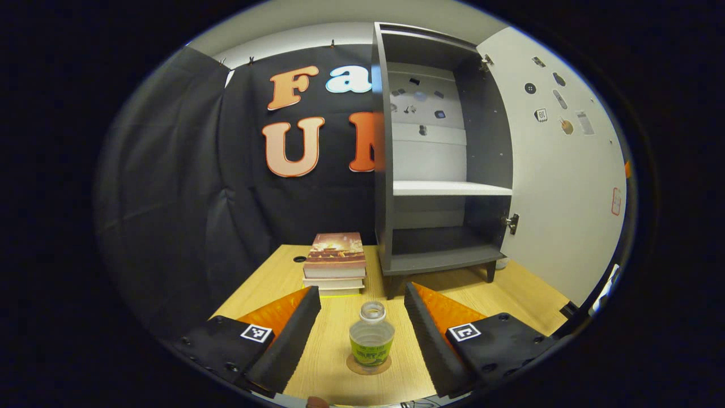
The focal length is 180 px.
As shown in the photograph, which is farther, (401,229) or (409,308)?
(401,229)

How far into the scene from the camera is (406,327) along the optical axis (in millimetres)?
325

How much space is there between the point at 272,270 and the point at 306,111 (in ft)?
2.70

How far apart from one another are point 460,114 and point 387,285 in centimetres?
80.4

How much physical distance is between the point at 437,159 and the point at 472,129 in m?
0.21

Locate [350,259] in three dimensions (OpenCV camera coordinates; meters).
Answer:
(-0.029, 0.171, 0.484)

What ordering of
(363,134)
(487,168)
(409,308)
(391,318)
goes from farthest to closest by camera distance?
(363,134)
(487,168)
(391,318)
(409,308)

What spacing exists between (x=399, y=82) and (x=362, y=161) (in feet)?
1.44

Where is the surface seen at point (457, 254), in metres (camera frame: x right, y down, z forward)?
(0.270, 0.155, 0.439)

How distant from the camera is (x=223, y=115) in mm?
665

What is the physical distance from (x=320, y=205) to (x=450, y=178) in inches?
22.94

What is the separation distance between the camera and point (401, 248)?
0.51 meters

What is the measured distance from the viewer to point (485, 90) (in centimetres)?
39.3

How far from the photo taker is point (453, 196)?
0.65 metres

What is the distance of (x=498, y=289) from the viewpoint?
389mm

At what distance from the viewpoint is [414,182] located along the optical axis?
543mm

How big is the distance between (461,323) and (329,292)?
46.8 centimetres

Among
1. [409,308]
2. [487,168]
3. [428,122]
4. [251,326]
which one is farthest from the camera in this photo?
[428,122]

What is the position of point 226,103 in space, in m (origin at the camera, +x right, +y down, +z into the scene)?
(-0.767, -0.658, 0.654)

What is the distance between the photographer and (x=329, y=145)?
78.0 centimetres

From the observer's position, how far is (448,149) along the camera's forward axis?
62.1 cm

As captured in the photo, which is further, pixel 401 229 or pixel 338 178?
pixel 338 178
